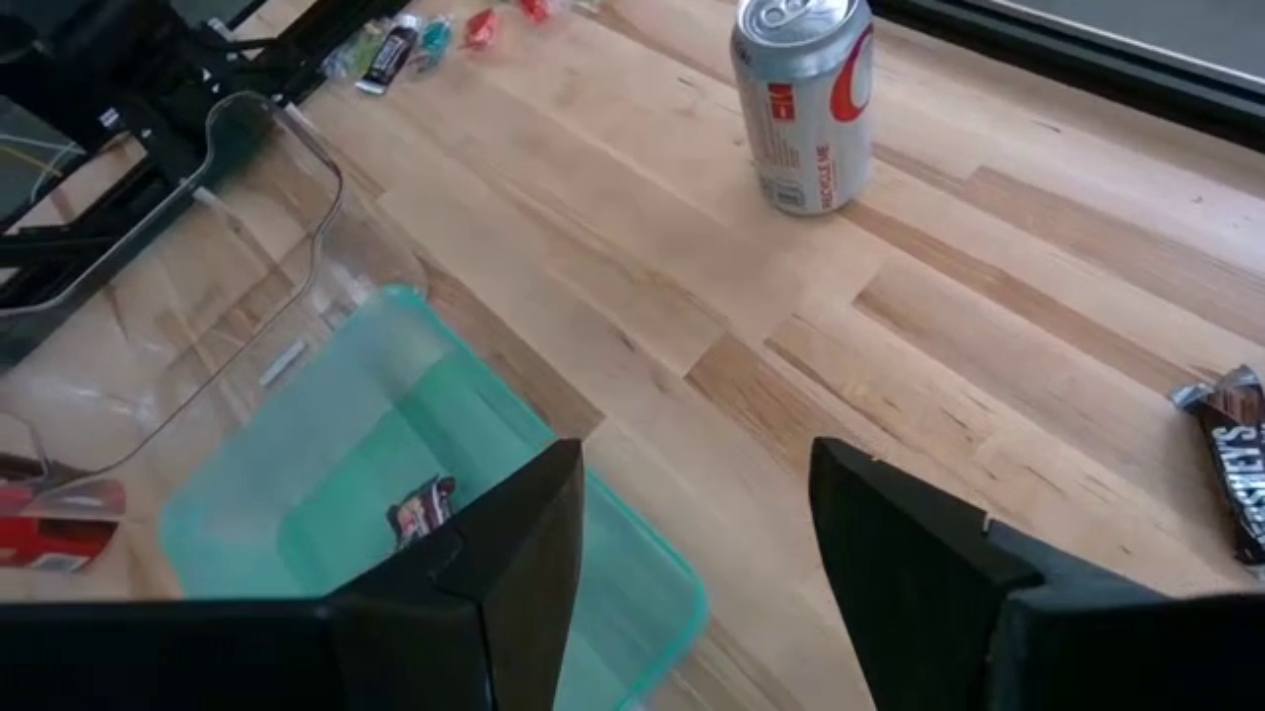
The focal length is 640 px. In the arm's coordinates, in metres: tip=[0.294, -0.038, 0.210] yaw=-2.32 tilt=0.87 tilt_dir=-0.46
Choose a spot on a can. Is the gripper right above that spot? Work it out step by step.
Can: pixel (801, 48)
Where the gripper would land: (823, 595)
Offset right in the image ≈ 0.027 m (as if seen from straight overhead; perspective puts the point's pixel left of the landing spot)
Offset up in the image ≈ 0.210 m
Image right, in the arm's axes = (cos(yaw), sin(yaw)) = (cos(-2.32), sin(-2.32)) = (-0.681, -0.732)
Image up, in the arm's axes = (-sin(yaw), cos(yaw)) = (0.732, -0.681)
Move = offset right * image right + offset up * image up = 0.027 * (-0.681, -0.732) + 0.210 * (0.732, -0.681) = (0.135, -0.163) m
Target = tip + move = (0.294, -0.038) + (0.135, -0.163) = (0.429, -0.201) m
Length of the move = sqrt(0.135^2 + (-0.163)^2) = 0.212 m
Lined up (within 0.02 m)? 0.212 >= 0.02, so no
